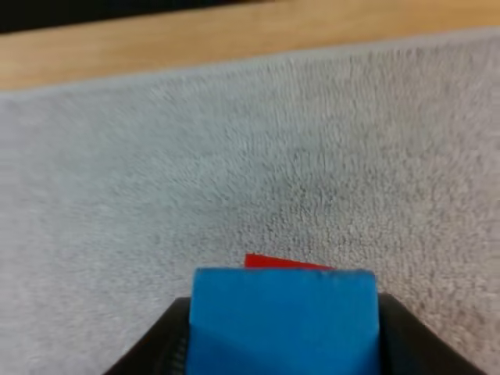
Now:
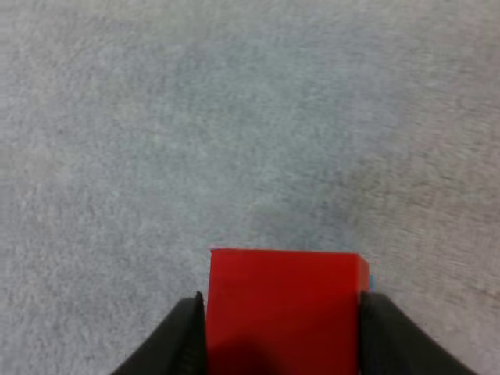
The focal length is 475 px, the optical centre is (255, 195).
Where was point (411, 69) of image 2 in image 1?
[97, 341]
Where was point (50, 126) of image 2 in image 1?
out of view
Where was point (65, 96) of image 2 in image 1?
out of view
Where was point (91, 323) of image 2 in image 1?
out of view
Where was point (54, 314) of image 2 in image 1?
out of view
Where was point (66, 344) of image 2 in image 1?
out of view
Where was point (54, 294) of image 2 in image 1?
out of view
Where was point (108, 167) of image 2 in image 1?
out of view
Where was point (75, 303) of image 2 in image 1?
out of view
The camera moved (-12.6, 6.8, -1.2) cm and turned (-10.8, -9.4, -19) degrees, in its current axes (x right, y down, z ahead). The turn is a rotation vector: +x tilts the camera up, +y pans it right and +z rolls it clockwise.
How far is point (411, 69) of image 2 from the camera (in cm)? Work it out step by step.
In image 1: (97, 341)
Lens distortion: small
Corrected for the turn = (97, 341) rotated by (10.8, 9.4, 19) degrees = (160, 202)
Disparity in x = 160 - 411 = -251 px
Pixels from centre = 160 - 255 = -95 px
Depth = (focal length * move right - pixels from centre * move ahead) / disparity = (475 * (-12.6) - (-95) * (-1.2)) / (-251) = (-5985 - 114) / (-251) = -6099 / (-251) = 24.3 cm
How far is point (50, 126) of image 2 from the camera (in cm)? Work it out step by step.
In image 1: out of view, so can't triangulate
Depth by eye: about 29.2 cm
